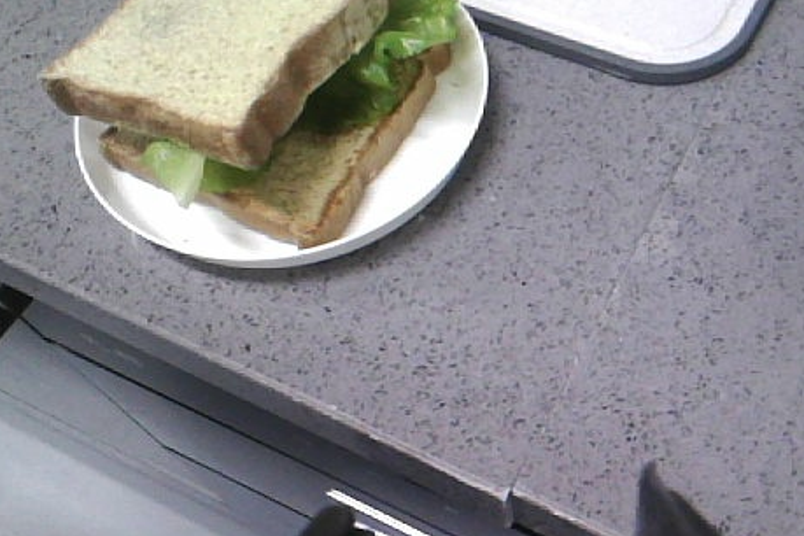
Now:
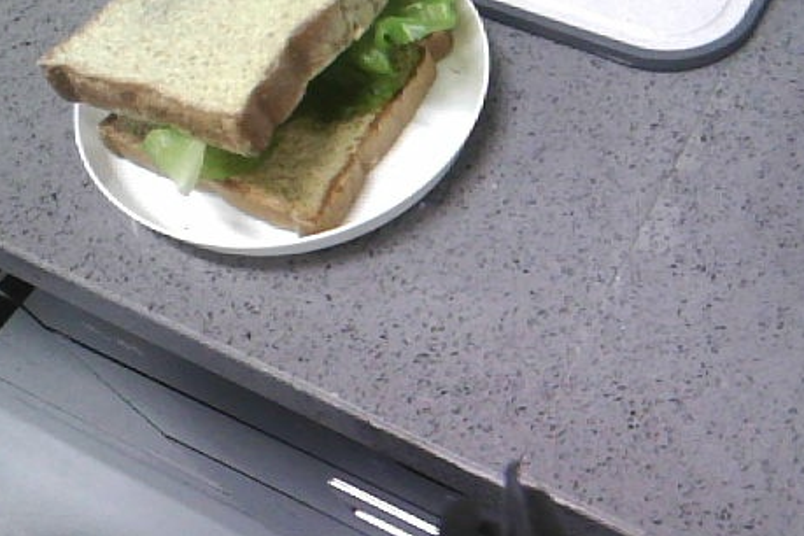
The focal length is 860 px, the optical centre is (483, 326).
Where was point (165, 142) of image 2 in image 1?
[165, 155]
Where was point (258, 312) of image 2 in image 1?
[257, 324]
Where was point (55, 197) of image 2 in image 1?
[54, 209]
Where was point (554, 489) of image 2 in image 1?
[552, 502]
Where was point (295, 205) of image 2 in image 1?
[294, 218]
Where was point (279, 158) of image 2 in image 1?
[278, 171]
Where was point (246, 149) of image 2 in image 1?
[245, 162]
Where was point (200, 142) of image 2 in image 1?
[199, 155]
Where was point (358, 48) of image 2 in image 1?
[357, 62]
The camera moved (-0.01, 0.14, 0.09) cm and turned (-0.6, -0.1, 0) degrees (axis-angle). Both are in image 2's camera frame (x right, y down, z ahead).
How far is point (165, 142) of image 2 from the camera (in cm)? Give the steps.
Match in image 1: (165, 155)
Lens distortion: small
With the camera's turn undone = (165, 155) rotated by (0.6, 0.1, 0) degrees = (166, 146)
Parallax in y = 146 - 142 = 4 px, too small to triangulate
Estimated depth ≈ 33.5 cm
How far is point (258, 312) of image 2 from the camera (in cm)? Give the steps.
Match in image 1: (257, 324)
Lens distortion: small
With the camera's turn undone = (257, 324) rotated by (0.6, 0.1, 0) degrees = (259, 315)
Parallax in y = 315 - 312 = 3 px, too small to triangulate
Estimated depth ≈ 34.7 cm
